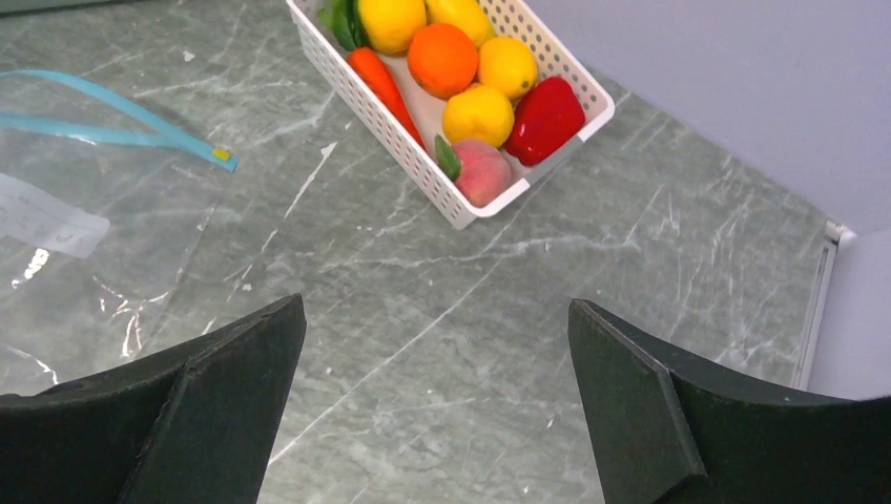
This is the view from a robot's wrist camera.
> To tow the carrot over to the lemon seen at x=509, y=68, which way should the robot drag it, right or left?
Right
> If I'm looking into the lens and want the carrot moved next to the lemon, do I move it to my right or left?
Left
